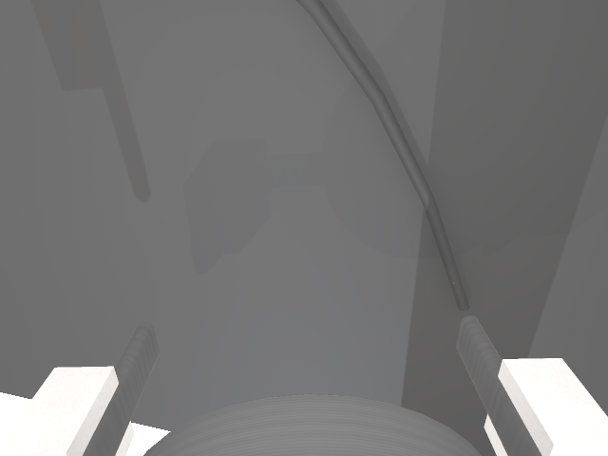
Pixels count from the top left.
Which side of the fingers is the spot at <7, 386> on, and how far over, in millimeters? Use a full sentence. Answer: Measured sideways from the fingers, the position of the spot at <7, 386> is 131 millimeters to the left.
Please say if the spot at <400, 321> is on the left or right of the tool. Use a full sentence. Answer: The spot at <400, 321> lies to the gripper's right.
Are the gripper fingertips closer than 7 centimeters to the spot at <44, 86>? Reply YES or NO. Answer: NO
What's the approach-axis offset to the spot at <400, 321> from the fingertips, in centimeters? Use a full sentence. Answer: Along the tool axis, the spot at <400, 321> sits beyond the tool tip by 3.0 centimeters.
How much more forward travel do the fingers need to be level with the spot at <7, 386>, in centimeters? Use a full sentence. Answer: The forward offset of the spot at <7, 386> from the gripper's fingertips along the approach axis is 2.3 centimeters.
